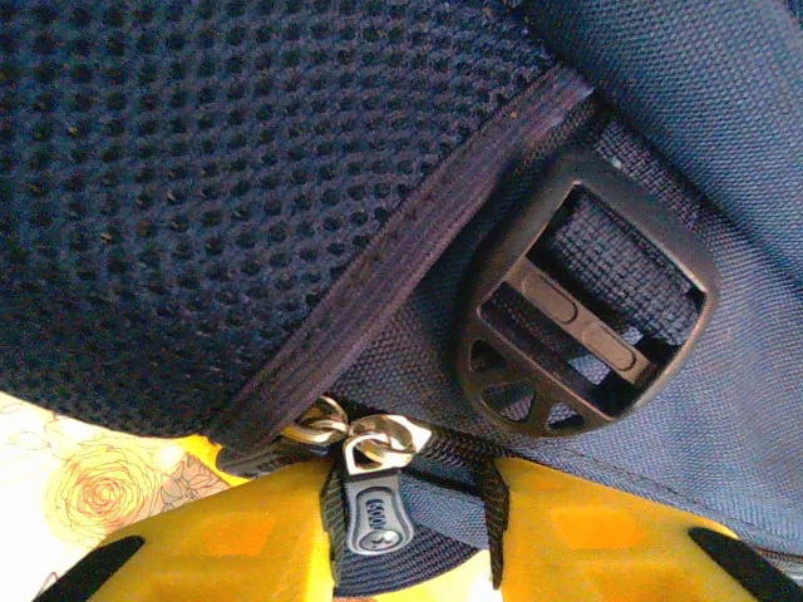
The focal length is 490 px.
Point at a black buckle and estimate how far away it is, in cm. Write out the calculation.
Position in the image: (584, 295)
Edges: (486, 416), (664, 205)
Size in the image = sqrt((664 - 486)^2 + (416 - 205)^2) = 276 px
True size: about 4.2 cm
Distance from the camera = focal length * true size / size in the image = 490 * 4.2 / 276 = 7.5 cm
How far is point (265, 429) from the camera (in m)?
0.074
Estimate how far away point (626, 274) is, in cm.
7.2
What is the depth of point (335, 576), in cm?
8.7
